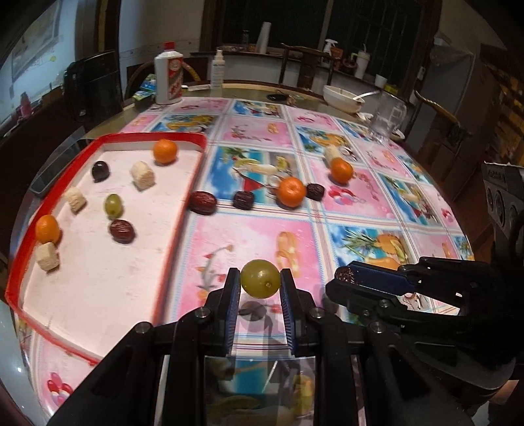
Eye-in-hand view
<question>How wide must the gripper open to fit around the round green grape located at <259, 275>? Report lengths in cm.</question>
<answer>approx. 2.4 centimetres</answer>
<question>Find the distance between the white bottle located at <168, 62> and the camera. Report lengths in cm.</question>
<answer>approx. 34.8 centimetres</answer>
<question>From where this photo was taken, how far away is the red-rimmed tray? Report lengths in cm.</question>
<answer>approx. 13.7 centimetres</answer>
